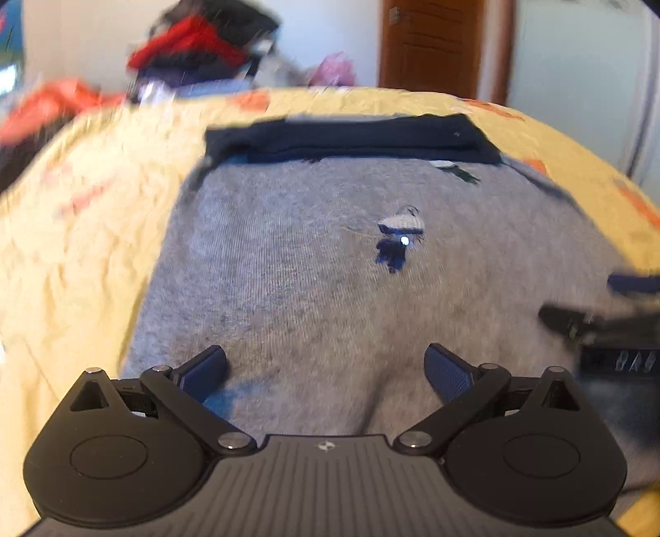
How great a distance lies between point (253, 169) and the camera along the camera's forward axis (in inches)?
11.57

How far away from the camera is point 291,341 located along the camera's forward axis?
5.94 inches

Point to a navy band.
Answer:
[354, 138]

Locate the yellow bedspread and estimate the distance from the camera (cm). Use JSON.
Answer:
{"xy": [82, 214], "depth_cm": 25.3}

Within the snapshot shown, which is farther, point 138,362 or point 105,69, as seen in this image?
point 105,69

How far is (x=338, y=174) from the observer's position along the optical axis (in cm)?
28.7

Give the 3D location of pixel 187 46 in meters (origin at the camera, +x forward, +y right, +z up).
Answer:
(1.151, -0.713, 1.179)

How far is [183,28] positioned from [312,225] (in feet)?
5.543

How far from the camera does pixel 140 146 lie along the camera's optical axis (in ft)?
1.271

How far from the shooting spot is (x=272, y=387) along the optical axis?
13.2cm

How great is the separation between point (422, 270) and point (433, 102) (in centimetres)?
58.9

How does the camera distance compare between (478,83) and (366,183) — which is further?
(478,83)

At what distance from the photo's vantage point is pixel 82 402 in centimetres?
6.5

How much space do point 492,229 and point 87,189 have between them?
455mm

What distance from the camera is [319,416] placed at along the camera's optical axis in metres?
0.122

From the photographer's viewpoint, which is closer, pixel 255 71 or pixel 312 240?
pixel 312 240

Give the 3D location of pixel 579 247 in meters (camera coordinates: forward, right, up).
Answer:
(0.208, 0.231, 0.024)

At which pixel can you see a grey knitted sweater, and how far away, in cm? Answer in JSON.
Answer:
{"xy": [314, 281], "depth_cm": 18.1}

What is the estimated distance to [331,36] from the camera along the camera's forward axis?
70.55 inches

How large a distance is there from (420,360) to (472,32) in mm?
2807
